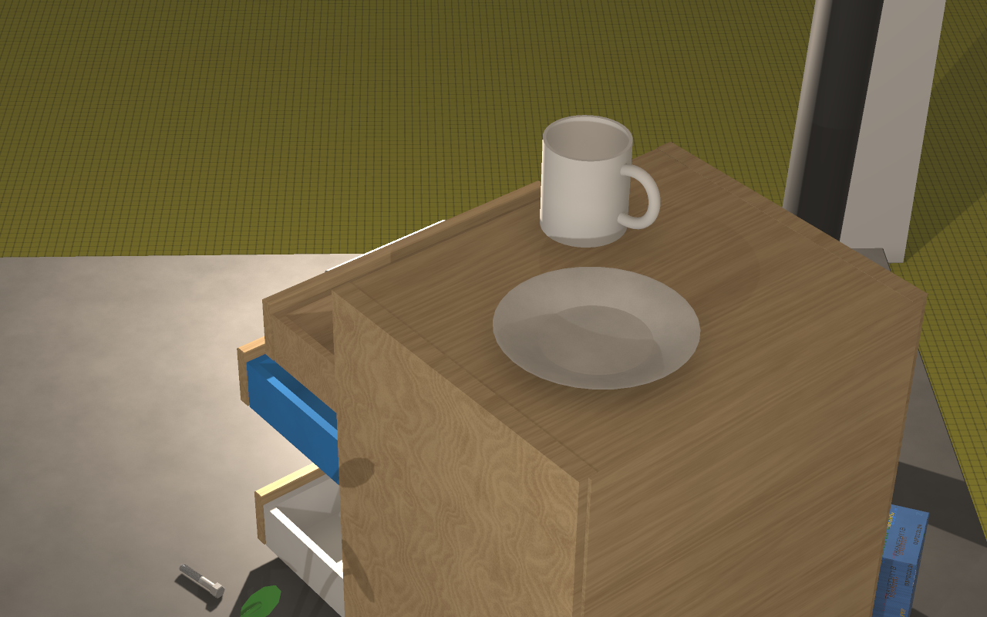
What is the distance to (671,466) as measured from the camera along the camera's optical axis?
1.497 m

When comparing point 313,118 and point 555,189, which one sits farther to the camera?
point 313,118

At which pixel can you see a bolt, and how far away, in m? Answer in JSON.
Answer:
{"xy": [203, 581], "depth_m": 1.965}

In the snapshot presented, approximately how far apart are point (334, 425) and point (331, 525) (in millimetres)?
176

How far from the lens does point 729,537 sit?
1.602 metres

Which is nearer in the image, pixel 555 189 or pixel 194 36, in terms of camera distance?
pixel 555 189

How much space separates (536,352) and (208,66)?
2.829m

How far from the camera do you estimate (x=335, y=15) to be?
14.583 feet

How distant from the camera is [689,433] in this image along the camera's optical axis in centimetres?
149.3

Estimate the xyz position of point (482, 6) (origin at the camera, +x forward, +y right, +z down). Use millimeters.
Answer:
(4491, -25, -678)

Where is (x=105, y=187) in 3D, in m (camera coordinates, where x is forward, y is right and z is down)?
(3.857, -0.749, -0.234)

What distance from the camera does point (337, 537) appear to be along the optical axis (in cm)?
200.2

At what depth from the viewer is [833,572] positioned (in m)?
1.747

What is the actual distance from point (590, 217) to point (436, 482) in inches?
10.10

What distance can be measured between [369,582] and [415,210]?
2.081m

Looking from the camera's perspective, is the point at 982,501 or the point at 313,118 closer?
the point at 982,501

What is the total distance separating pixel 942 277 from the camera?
3649 mm

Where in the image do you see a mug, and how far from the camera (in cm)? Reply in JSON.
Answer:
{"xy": [592, 185], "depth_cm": 164.5}

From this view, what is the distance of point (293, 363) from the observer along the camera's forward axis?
179.6 centimetres
